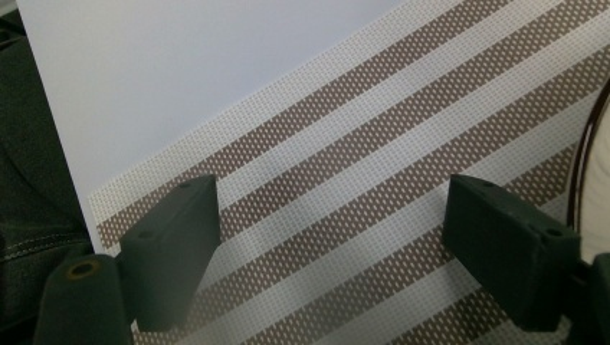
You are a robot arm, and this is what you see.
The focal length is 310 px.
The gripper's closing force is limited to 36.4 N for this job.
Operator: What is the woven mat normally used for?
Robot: Protecting a table during meals
Operator: Is pixel (85, 92) farther from the camera than pixel (192, 312), or is it the other way around? Answer in a sentence.
Robot: Out of pixel (85, 92) and pixel (192, 312), the one further from the camera is pixel (85, 92).
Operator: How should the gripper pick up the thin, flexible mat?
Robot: Pinch it gently by an edge
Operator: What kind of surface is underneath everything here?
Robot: A plain, pale, smooth tabletop
Operator: Estimate how far from the lens the brown-and-white striped woven placemat located at (374, 194) is. Give it in m. Answer in a sentence.
Robot: From where the picture was taken, the brown-and-white striped woven placemat located at (374, 194) is about 0.114 meters away.
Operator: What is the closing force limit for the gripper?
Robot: 36.4 N
